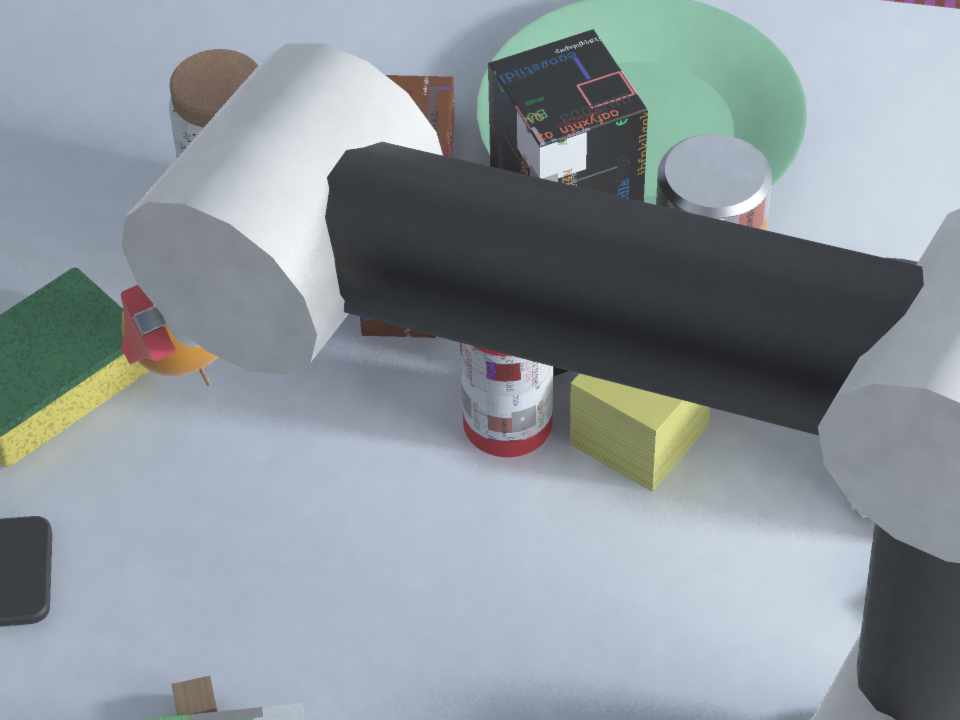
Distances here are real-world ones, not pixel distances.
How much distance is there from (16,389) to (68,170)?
21.2 centimetres

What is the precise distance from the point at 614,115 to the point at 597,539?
0.810 feet

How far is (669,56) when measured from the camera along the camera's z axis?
168.2 centimetres

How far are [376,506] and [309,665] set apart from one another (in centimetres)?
11.3

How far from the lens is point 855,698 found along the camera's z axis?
47.61 inches

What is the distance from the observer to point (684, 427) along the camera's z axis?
146.0 centimetres

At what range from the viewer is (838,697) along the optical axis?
122.2cm

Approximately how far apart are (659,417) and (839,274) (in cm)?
39.6

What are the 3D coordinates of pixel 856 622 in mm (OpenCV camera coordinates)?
(210, 146, 1409)

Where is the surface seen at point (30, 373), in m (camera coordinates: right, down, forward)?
(-0.264, 0.008, 1.485)

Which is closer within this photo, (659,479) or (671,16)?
(659,479)

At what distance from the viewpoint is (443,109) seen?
1.61 metres

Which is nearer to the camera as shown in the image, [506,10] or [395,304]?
[395,304]

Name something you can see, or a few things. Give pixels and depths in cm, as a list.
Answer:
- block (194,696): 136.2 cm

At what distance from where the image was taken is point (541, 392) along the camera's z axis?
1450 mm

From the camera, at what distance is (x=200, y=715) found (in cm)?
134.5

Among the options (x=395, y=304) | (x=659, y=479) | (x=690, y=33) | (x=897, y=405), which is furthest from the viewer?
(x=690, y=33)

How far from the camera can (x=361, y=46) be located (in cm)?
170.2
